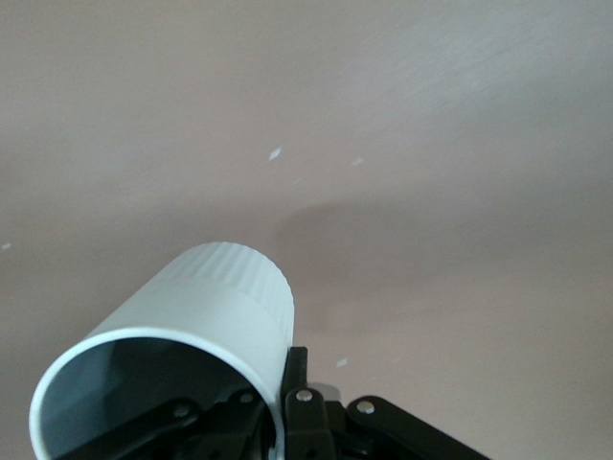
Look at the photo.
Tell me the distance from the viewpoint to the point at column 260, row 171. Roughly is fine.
0.29 metres.
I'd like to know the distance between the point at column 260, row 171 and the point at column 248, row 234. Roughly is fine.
0.05 metres.
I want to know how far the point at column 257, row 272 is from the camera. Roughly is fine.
0.17 metres.
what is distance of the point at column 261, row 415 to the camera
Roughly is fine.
0.11 metres.
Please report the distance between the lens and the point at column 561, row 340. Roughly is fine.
0.31 metres.
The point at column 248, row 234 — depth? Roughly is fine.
0.30 metres.
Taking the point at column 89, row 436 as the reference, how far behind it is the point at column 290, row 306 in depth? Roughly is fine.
0.04 metres.
